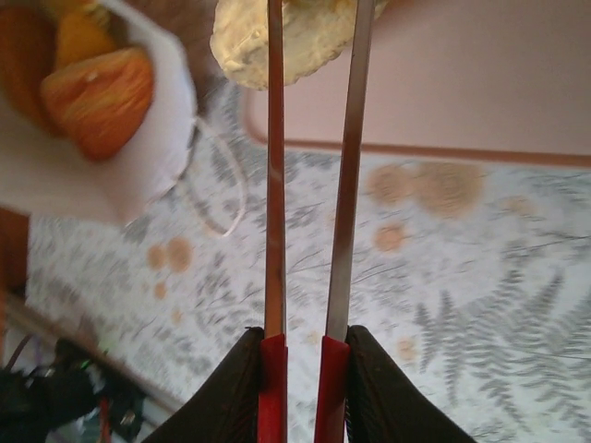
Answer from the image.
Is the spot at pixel column 199, row 237 less than 25 in away from where the picture was taken? Yes or no? -> yes
How far away does the spot at pixel column 168, row 401 sit from the point where this was shot? Use a full sentence. -> The spot at pixel column 168, row 401 lies at roughly 15.8 in from the camera.
Kindly provide the distance between the spot at pixel column 499, row 161 and the spot at pixel column 311, row 377. Use a full sentence. -> From the spot at pixel column 499, row 161 to the spot at pixel column 311, row 377 it is 8.5 in.
Which sits in front relative to the camera, the spot at pixel column 311, row 377 or the spot at pixel column 149, row 89? Use a full sentence. -> Between the spot at pixel column 311, row 377 and the spot at pixel column 149, row 89, the one more in the foreground is the spot at pixel column 311, row 377.
Need to know the nearer one: the spot at pixel column 314, row 411 or the spot at pixel column 499, row 161. Use a full sentence. -> Of the spot at pixel column 314, row 411 and the spot at pixel column 499, row 161, the camera is closer to the spot at pixel column 499, row 161.
How far back from the lens is the spot at pixel column 106, row 71? Use a full sentence. -> The spot at pixel column 106, row 71 lies at roughly 14.1 in from the camera.
